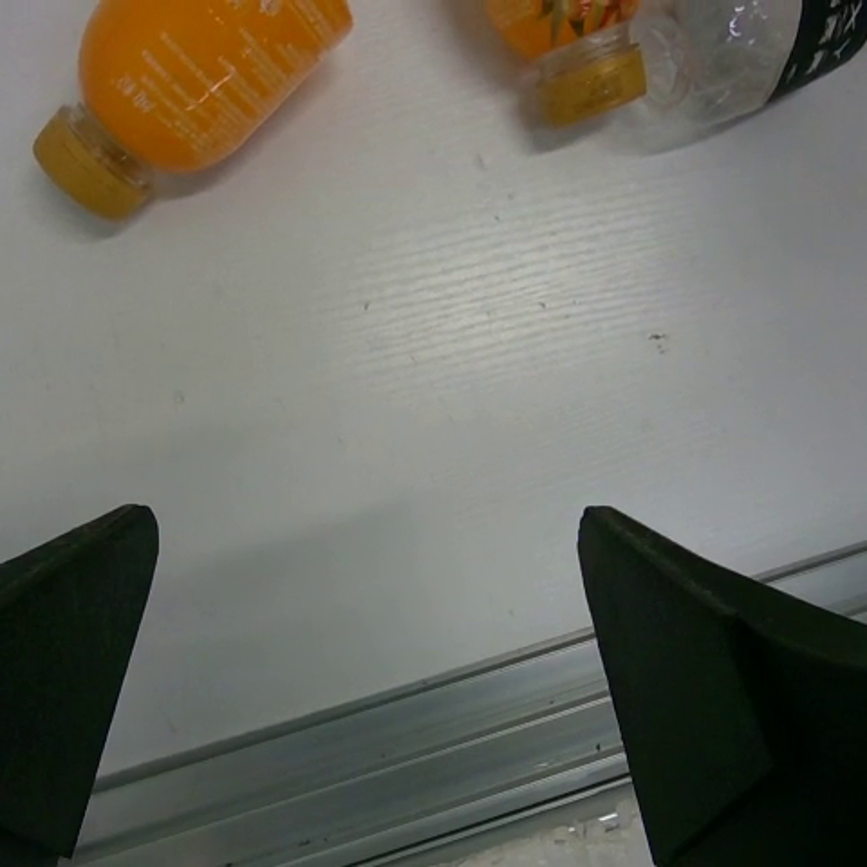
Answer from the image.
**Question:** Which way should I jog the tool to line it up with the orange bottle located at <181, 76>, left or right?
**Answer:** left

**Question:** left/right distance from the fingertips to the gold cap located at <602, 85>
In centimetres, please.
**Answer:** right 8cm

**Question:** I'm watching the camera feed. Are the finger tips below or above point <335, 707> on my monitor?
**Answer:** above

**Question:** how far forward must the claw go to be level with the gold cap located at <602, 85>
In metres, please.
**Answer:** approximately 0.19m

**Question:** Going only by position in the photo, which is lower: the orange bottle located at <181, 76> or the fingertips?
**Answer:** the fingertips

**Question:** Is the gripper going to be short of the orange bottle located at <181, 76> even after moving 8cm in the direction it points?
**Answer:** yes

